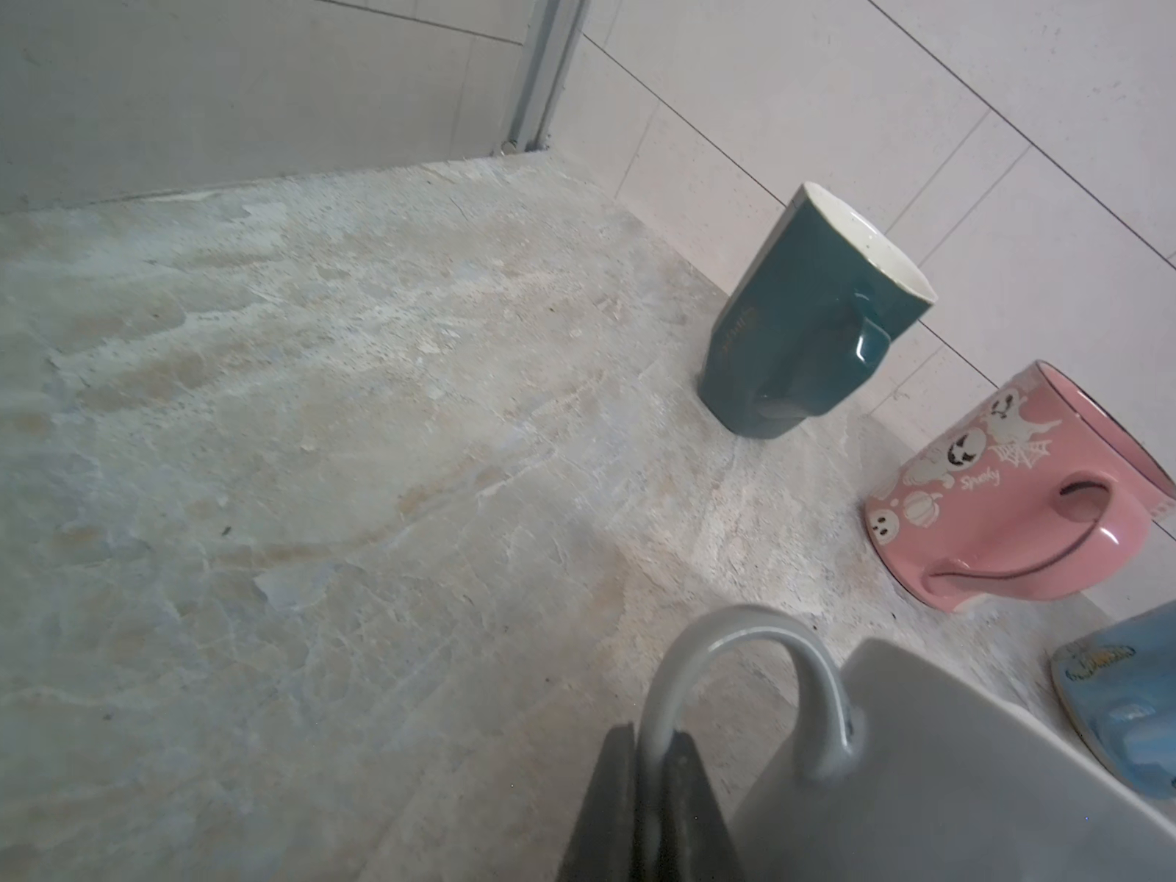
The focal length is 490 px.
Prompt: Which direction, right or left, would the pink ghost mug seen at (1023, 506) need to go to end up on the other side of the dark green mug seen at (832, 292) as seen by the camera? Format: JSON
Response: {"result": "left"}

Prompt: To hold on to the dark green mug seen at (832, 292) for as long as possible while panning, which way should the camera go, right or left? Format: JSON
Response: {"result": "right"}

